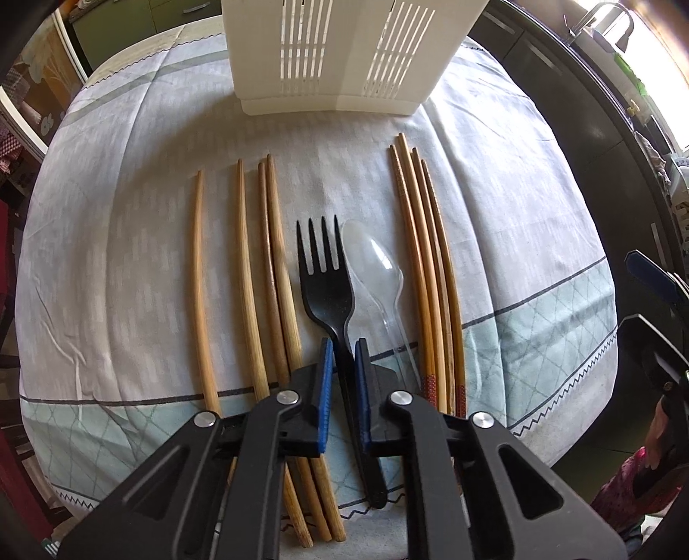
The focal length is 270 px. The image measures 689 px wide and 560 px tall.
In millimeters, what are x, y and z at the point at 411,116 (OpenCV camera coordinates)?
(53, -129, 172)

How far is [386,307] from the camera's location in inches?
5.47

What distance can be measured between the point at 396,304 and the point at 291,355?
61 millimetres

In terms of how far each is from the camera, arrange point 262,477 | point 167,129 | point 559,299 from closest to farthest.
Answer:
point 262,477 → point 167,129 → point 559,299

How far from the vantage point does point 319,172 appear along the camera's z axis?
0.487 ft

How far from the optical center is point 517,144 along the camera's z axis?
0.638ft

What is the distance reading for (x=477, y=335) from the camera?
0.145m

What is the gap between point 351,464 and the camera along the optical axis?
0.118 meters

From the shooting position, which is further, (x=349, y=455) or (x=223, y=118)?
(x=223, y=118)

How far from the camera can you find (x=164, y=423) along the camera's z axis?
10.5cm

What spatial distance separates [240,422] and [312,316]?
0.066 m

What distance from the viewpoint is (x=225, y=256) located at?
130 millimetres

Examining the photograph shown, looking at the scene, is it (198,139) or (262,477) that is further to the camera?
(198,139)

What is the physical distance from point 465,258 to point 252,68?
0.174m

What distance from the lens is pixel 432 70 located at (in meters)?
0.122

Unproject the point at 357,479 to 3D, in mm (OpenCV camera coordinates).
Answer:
(8, 109, 117)

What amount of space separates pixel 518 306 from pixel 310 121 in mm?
191
